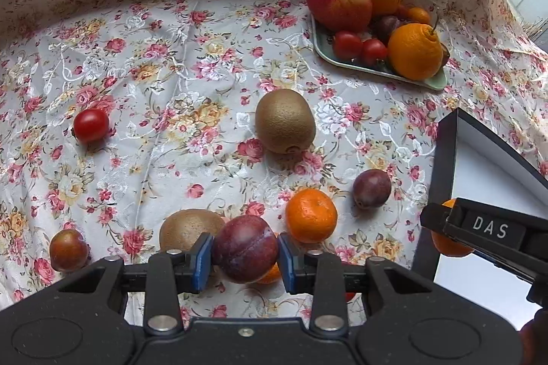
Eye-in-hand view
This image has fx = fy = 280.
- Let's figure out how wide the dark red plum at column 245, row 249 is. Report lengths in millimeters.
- My estimate is 32 millimeters.
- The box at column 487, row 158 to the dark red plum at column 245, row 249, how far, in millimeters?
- Around 336 millimeters, point to point.
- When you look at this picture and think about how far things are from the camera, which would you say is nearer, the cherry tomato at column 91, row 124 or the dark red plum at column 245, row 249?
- That would be the dark red plum.
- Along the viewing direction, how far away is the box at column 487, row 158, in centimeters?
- Looks like 26.1 centimeters.
